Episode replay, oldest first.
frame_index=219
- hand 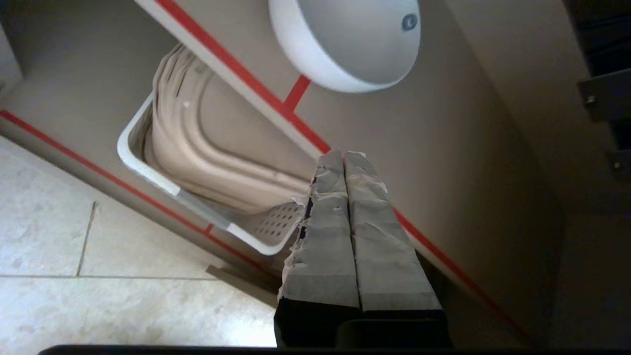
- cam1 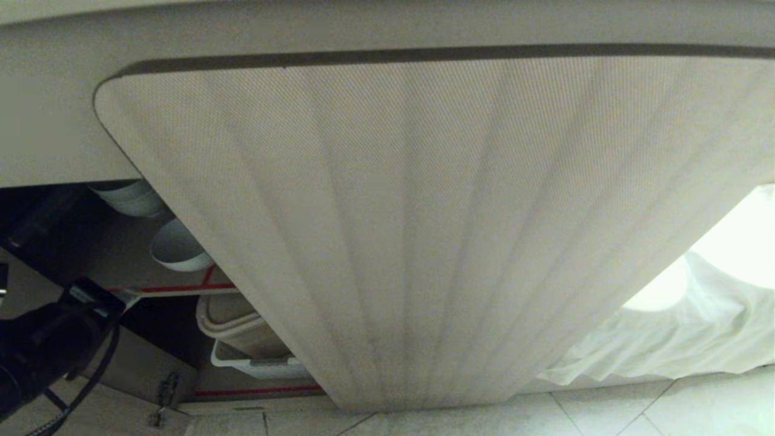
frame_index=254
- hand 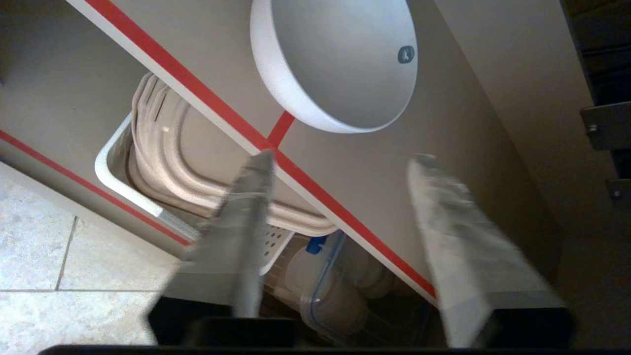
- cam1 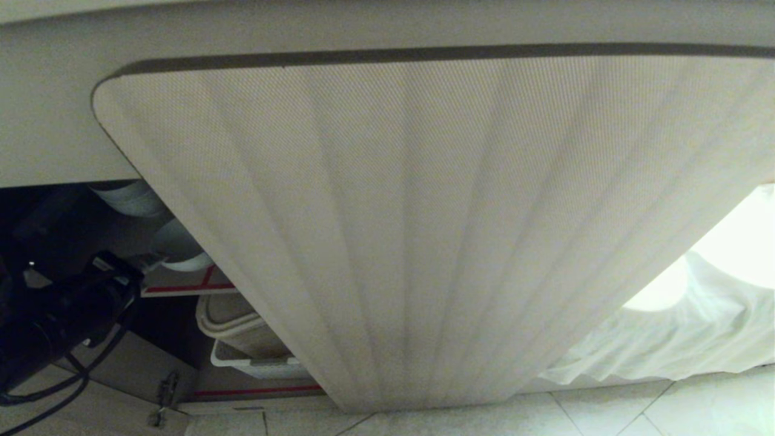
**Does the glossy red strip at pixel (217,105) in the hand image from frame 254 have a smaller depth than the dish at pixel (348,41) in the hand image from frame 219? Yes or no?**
yes

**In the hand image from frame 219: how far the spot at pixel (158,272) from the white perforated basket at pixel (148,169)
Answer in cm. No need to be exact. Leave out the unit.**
34

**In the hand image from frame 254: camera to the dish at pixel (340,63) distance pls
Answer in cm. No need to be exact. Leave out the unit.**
22

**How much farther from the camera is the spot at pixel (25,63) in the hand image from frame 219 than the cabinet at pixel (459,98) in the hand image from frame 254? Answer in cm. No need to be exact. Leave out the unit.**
11

